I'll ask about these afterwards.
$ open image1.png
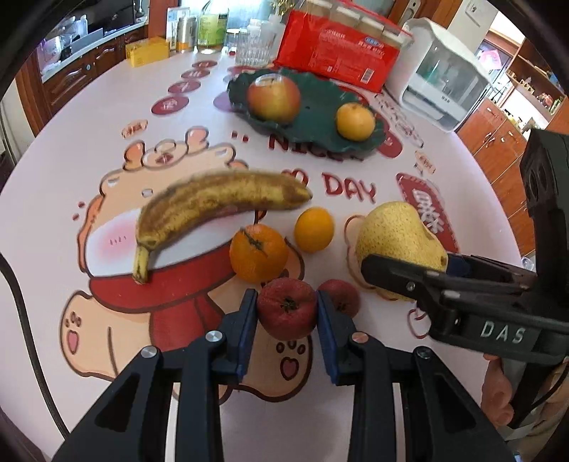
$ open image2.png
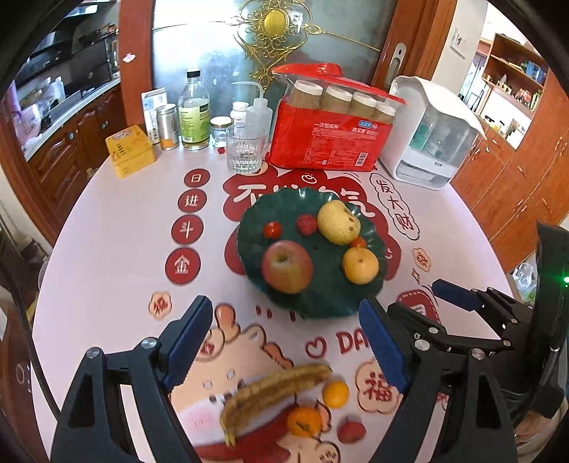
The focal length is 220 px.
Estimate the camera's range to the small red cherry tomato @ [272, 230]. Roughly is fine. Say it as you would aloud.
thirty-three centimetres
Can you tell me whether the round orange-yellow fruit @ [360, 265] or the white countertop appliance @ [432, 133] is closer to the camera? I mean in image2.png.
the round orange-yellow fruit
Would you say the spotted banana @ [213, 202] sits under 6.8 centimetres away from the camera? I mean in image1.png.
no
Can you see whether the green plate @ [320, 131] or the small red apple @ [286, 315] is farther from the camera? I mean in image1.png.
the green plate
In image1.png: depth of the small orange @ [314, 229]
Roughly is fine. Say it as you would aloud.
sixteen centimetres
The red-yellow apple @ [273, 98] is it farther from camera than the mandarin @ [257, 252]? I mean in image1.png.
yes
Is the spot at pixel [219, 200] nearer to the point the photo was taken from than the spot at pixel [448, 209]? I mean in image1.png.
yes
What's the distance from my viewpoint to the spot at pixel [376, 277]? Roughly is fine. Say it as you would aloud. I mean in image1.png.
twelve centimetres
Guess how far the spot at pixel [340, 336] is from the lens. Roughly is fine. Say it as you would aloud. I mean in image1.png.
eight centimetres
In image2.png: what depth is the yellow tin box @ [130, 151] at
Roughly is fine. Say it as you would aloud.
thirty-seven centimetres
